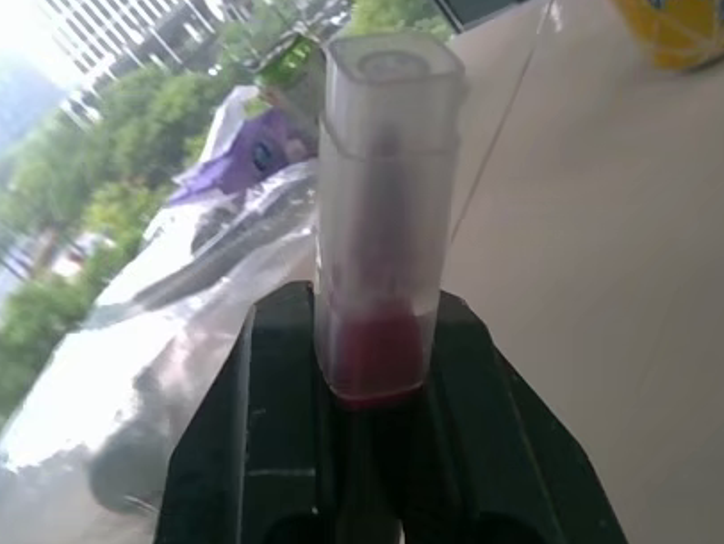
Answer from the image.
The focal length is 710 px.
From where the picture was taken, the point at <377, 41> is about seven centimetres away.
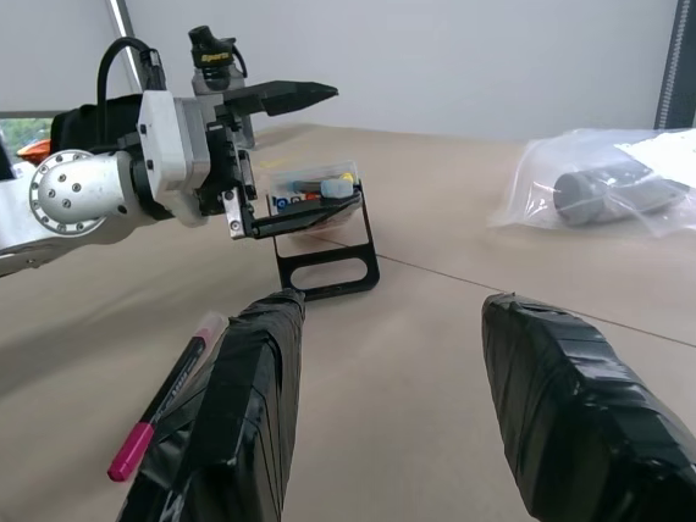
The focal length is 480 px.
From where the picture was taken, the point at <123, 289> is about forty-two centimetres away.
